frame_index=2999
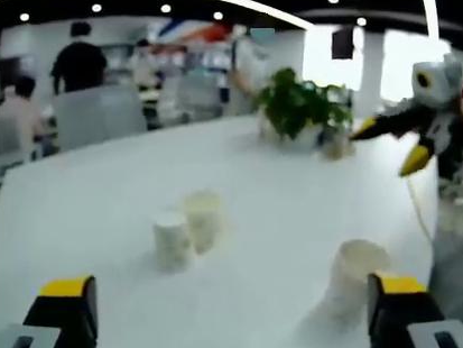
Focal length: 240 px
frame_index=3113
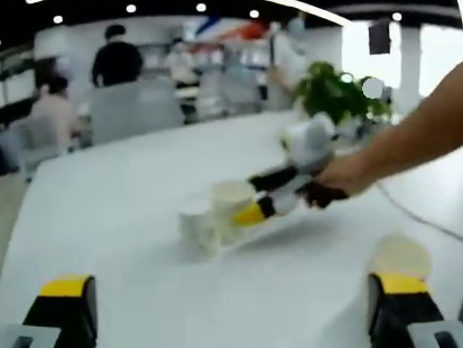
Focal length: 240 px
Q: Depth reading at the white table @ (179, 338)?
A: About 22 cm.
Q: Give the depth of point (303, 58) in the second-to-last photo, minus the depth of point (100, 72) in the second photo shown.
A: 363 cm.
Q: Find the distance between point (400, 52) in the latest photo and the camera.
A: About 383 cm.
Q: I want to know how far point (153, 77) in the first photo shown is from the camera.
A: About 374 cm.
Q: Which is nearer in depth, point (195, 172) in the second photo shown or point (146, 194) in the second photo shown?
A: Point (146, 194) in the second photo shown.
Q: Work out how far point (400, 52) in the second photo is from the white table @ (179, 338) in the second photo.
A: About 604 cm.
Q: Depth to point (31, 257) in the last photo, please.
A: About 31 cm.
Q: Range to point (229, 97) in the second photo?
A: About 278 cm.
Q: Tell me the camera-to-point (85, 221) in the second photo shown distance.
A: About 43 cm.
